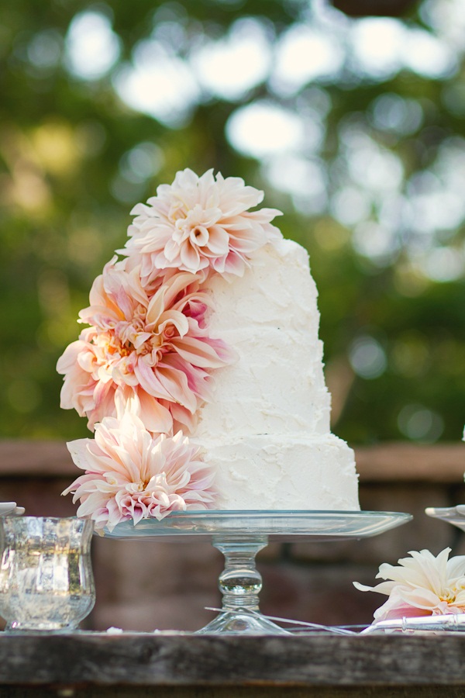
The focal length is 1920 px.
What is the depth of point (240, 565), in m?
1.861
